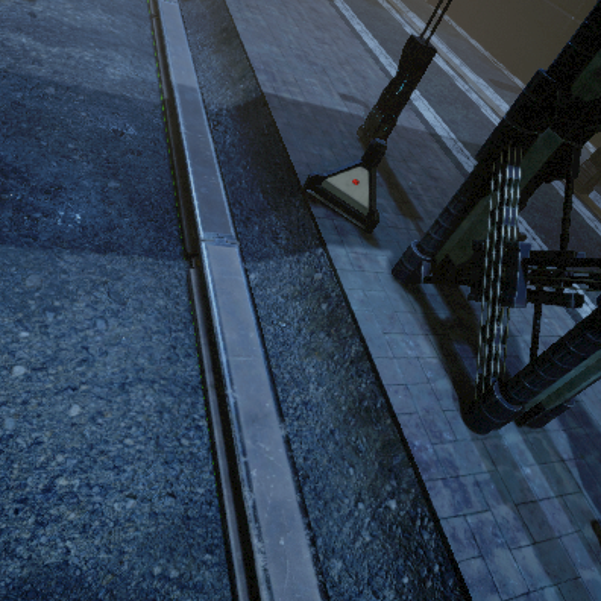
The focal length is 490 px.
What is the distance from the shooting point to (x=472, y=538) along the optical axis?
5639 mm

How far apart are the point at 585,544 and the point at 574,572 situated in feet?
1.57

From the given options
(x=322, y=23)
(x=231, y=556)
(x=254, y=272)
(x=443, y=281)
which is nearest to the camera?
(x=231, y=556)

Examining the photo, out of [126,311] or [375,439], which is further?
[126,311]

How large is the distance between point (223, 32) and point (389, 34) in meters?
8.47

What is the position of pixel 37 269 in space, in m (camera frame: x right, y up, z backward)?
(-3.81, 0.47, -6.91)

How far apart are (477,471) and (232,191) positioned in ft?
21.4

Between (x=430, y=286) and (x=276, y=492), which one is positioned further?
(x=430, y=286)

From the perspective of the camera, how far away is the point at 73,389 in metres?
6.05

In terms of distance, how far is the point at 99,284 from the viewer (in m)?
7.17

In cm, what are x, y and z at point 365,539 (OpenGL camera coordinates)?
(74, -275, -593)

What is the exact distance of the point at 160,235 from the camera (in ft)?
27.2

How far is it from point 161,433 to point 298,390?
1.96 meters

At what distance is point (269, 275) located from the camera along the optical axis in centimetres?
833

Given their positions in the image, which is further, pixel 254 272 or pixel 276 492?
pixel 254 272

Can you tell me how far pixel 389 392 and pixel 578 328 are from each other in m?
2.36

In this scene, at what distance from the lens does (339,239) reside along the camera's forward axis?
27.3 feet

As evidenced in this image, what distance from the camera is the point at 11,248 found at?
275 inches

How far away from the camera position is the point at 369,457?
636cm

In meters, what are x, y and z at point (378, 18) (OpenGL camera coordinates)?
(3.34, 12.11, -19.91)

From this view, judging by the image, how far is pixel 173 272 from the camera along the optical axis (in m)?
7.88

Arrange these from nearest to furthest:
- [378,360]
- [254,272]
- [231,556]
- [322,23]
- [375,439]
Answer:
[231,556], [375,439], [378,360], [254,272], [322,23]

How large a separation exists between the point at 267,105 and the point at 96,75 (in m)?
4.09
